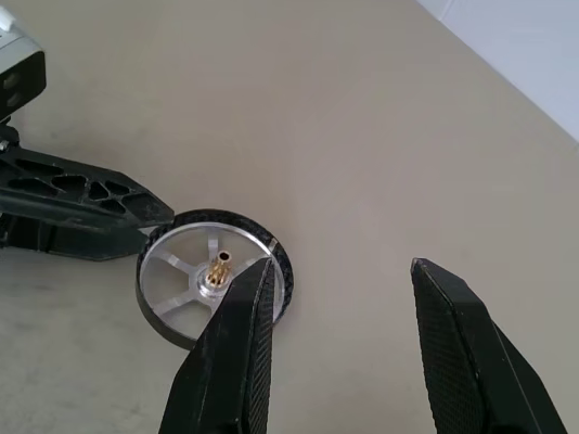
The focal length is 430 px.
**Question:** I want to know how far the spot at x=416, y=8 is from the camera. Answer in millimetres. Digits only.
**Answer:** 697

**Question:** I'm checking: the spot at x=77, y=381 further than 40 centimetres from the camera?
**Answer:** No

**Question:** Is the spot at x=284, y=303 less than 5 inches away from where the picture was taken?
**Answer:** No

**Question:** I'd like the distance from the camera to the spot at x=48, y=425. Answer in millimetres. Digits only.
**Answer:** 177

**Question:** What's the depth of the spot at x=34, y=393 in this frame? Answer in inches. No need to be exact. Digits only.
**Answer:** 7

